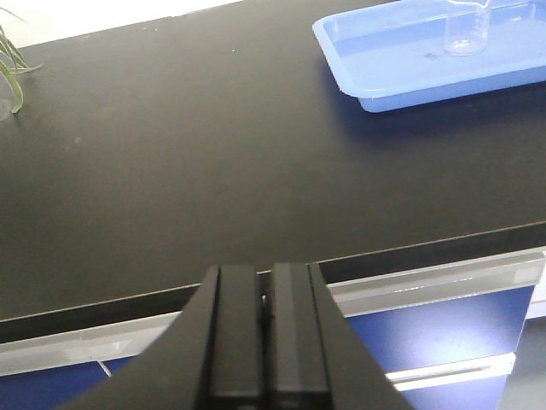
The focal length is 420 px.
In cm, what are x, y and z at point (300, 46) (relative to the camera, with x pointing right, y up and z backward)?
(5.1, 19.9, -59.0)

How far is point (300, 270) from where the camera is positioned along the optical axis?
0.11 m

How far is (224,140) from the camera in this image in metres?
0.42

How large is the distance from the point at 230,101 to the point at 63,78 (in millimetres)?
346

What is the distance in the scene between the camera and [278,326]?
0.283 ft

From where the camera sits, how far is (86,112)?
54.9 cm

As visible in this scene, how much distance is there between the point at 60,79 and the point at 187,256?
0.51 metres

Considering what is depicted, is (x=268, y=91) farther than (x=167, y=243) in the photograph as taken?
Yes

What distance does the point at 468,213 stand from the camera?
0.945 ft

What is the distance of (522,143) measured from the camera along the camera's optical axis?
0.34 meters

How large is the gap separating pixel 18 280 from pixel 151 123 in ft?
0.75

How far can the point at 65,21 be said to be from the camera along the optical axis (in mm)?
864

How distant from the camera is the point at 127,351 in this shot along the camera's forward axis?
36.8 cm

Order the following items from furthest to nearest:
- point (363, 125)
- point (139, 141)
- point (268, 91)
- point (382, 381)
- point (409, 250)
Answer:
point (268, 91), point (139, 141), point (363, 125), point (409, 250), point (382, 381)

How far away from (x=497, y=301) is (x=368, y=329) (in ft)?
0.37

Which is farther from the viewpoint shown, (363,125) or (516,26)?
(516,26)

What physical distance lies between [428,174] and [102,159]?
32.1cm

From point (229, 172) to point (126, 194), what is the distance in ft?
0.32

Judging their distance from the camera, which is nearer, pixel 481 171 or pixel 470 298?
pixel 481 171

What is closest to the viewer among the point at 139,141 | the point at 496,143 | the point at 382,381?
the point at 382,381

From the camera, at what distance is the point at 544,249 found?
0.955 ft

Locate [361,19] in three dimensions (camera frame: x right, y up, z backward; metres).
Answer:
(0.129, 0.226, -0.564)

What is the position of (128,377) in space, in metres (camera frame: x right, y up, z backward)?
(-0.022, -0.031, -0.069)
